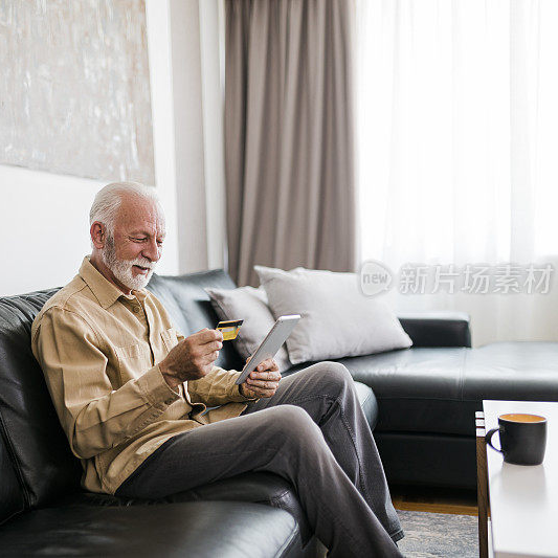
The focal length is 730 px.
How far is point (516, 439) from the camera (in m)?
1.55
